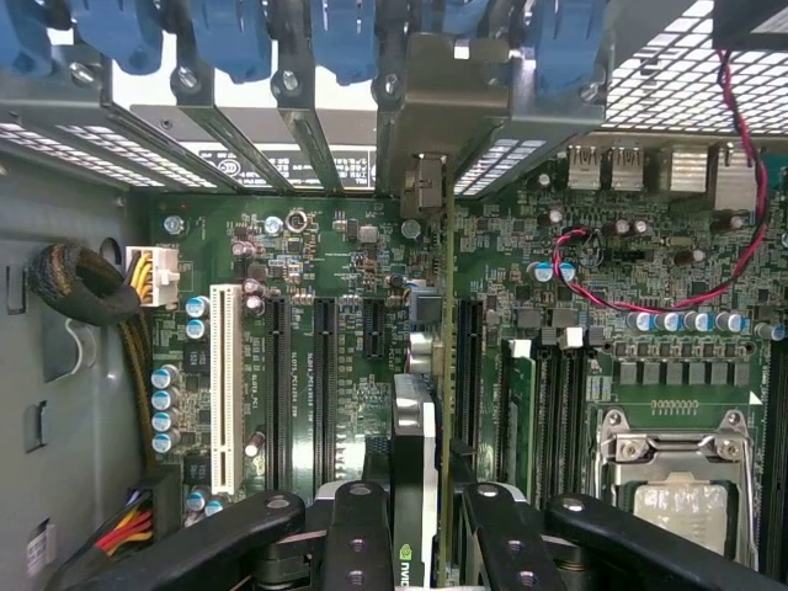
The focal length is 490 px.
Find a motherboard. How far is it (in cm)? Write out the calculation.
Location: (633, 409)
Opposite edges: (154, 363), (777, 363)
Size in pixels = 777 − 154 = 623 px
Actual size ≈ 27.6 cm
Distance from the camera = focal length × actual size / size in pixels = 490 × 27.6 / 623 = 21.7 cm
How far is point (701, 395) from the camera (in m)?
0.22
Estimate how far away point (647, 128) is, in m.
0.17
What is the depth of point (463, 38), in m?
0.09
